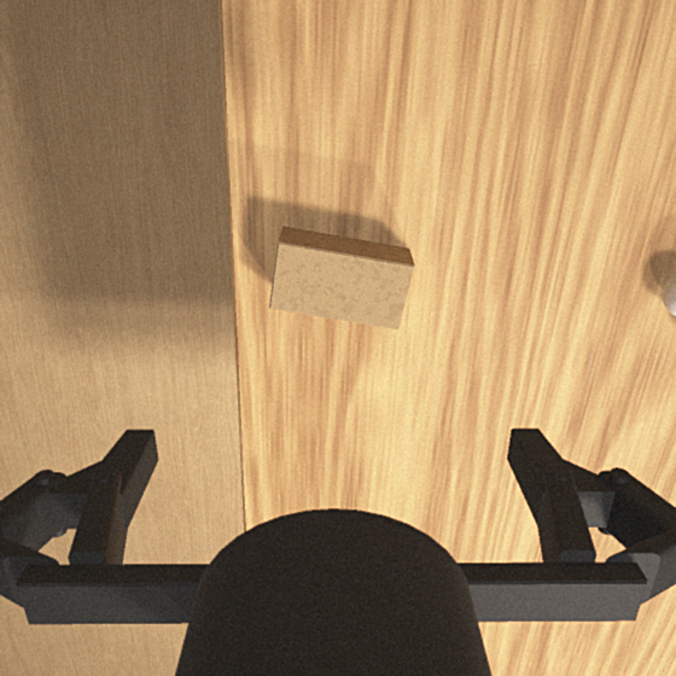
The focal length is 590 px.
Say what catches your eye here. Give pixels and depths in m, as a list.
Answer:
- box (341, 278): 0.279 m

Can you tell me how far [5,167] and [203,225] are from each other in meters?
0.361

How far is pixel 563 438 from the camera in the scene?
0.353 metres

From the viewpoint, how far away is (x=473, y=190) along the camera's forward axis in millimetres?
287

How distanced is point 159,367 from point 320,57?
1.061 m

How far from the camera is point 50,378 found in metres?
1.253

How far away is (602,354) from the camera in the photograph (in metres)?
0.327

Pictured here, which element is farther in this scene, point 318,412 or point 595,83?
point 318,412

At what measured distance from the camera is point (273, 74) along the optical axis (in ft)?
0.867

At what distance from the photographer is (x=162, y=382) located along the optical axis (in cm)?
125.4

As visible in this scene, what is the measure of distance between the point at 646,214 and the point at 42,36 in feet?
3.339

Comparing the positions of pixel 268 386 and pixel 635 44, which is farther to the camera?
pixel 268 386

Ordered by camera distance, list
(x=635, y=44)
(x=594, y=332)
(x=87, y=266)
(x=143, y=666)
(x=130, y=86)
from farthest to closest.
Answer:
(x=143, y=666)
(x=87, y=266)
(x=130, y=86)
(x=594, y=332)
(x=635, y=44)

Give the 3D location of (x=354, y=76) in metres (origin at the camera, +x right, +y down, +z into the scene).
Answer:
(0.007, -0.118, 0.265)

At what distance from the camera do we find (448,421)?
349 millimetres

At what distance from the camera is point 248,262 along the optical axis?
0.305 m

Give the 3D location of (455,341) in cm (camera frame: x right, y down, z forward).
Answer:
(6.5, 0.2, 32.4)

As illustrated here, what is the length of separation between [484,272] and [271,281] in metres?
0.112
